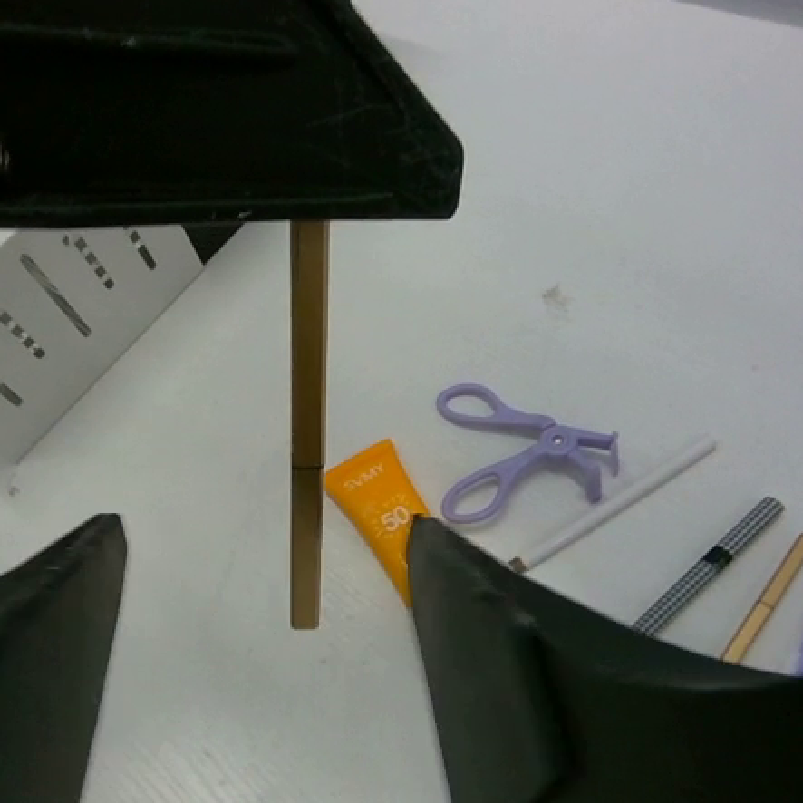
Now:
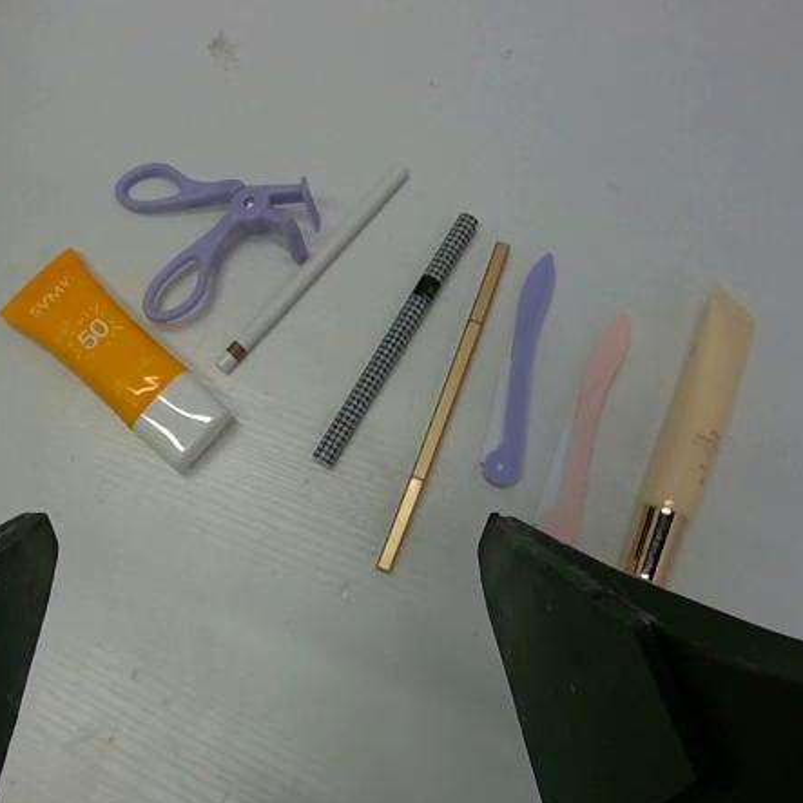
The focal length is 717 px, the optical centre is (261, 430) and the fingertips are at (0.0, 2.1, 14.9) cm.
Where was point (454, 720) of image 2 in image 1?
out of view
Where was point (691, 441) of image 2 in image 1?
out of view
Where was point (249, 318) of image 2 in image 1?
[534, 539]
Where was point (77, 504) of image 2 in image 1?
[342, 658]
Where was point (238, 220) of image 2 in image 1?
[544, 452]
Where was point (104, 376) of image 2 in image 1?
[395, 556]
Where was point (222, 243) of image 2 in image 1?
[524, 468]
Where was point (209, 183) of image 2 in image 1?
[523, 413]
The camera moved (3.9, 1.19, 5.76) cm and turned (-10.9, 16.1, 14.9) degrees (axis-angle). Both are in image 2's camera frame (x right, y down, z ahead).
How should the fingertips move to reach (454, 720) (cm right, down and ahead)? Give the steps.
Same point in image 1: out of view, so can't triangulate
Depth by eye ≈ 27.5 cm
Right of the camera = (x - centre x) · depth / focal length = (454 - 261) · 27.5 / 717 = 7.4 cm
Down from the camera = (y - centre y) · depth / focal length = (720 - 430) · 27.5 / 717 = 11.1 cm
From the fingertips = (right, down, depth) - fingertips = (7.4, 11.1, 27.5) - (0.0, 2.1, 14.9) = (7.4, 9.0, 12.6) cm
Between the fingers? no
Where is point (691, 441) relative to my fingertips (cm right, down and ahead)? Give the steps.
Same point in image 1: out of view, so can't triangulate
Depth by eye ≈ 27.4 cm
Right of the camera ≈ 16.6 cm
Down from the camera ≈ 0.4 cm
From the fingertips = (right, down, depth) - fingertips = (16.6, 0.4, 27.4) - (0.0, 2.1, 14.9) = (16.6, -1.7, 12.5) cm
Between the fingers? no
